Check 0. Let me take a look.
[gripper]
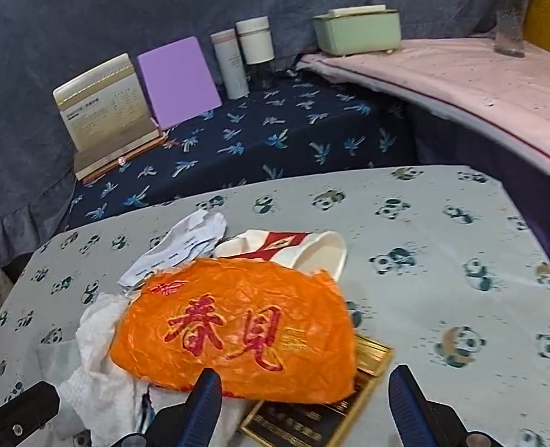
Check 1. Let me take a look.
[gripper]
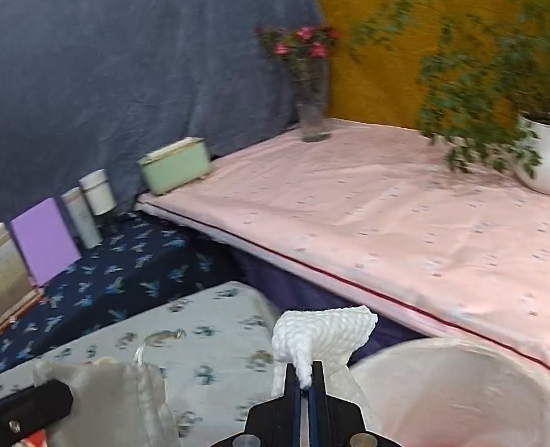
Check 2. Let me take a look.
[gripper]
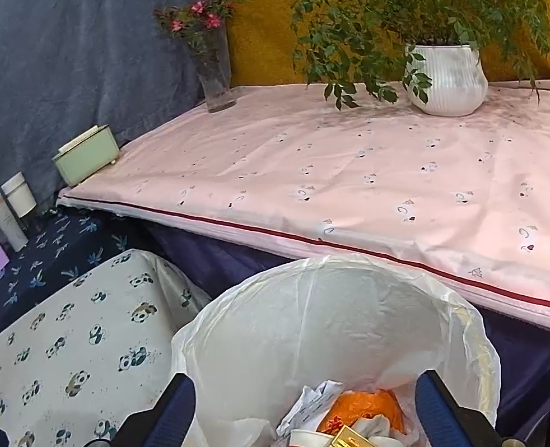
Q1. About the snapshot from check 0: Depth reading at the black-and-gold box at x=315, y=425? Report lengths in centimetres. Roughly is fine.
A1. 17

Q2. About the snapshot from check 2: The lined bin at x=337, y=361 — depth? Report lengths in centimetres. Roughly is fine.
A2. 39

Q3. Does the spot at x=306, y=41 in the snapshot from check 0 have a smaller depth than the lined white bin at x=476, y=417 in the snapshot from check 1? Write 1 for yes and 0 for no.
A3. 0

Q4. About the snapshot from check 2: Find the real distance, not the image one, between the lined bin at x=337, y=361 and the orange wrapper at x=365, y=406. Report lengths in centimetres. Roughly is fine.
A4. 7

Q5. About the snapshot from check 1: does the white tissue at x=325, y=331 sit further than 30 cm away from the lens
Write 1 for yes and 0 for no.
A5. 0

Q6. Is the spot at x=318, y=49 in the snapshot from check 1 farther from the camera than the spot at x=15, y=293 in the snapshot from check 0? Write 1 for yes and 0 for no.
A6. 1

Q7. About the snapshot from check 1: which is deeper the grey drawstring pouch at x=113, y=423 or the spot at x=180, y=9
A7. spot at x=180, y=9

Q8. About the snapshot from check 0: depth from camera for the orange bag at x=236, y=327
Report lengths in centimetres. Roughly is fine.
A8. 18

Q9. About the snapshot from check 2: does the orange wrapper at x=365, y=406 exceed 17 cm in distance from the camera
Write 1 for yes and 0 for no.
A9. 1

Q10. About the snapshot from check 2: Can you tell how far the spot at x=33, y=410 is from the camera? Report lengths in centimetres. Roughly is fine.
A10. 29

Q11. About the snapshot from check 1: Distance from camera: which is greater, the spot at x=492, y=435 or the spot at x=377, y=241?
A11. spot at x=377, y=241

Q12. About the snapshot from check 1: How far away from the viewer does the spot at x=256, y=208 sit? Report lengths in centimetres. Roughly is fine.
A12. 67

